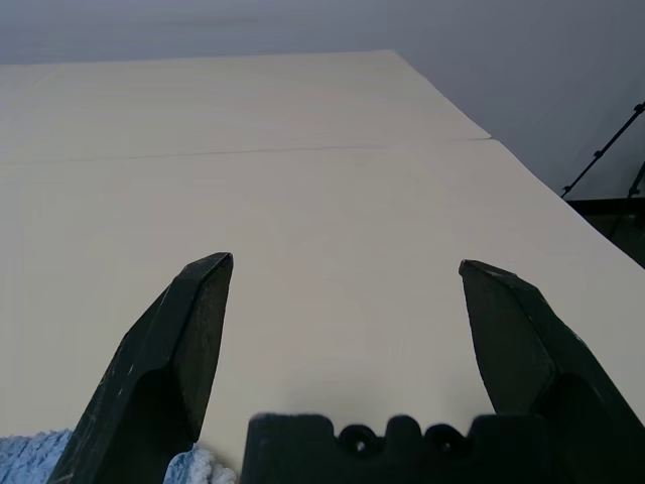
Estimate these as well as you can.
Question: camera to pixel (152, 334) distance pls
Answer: Somewhere near 7.8 centimeters.

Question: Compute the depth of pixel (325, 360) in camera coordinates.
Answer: 21.1 centimeters.

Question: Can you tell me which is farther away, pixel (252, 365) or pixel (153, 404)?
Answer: Pixel (252, 365) is the farther one.

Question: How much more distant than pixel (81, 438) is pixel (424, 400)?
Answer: The gap is 12.6 centimeters.

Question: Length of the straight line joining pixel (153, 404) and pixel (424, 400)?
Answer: Close to 14.7 centimeters.

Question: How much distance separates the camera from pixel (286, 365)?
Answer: Depth: 21.0 centimeters.

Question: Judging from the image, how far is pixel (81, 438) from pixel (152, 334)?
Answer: I'd say 2.2 centimeters.

